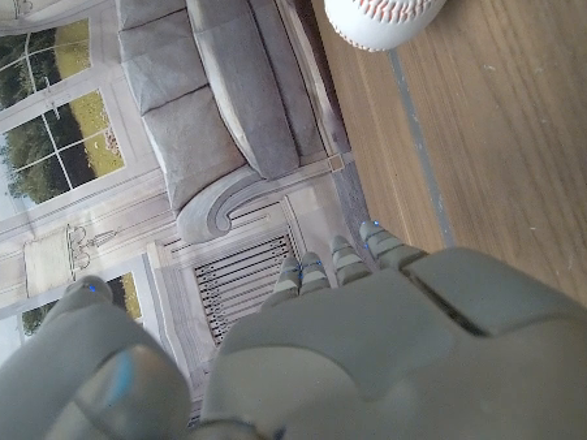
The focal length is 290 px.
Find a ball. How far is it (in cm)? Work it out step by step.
Pixel: (388, 4)
Edge pixels: (326, 11), (439, 11)
Apparent size = 439 - 326 = 113 px
Actual size ~ 5.9 cm
Distance = focal length * actual size / apparent size = 290 * 5.9 / 113 = 15.1 cm
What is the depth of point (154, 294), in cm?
52.9
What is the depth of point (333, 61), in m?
0.487
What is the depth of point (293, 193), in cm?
52.2
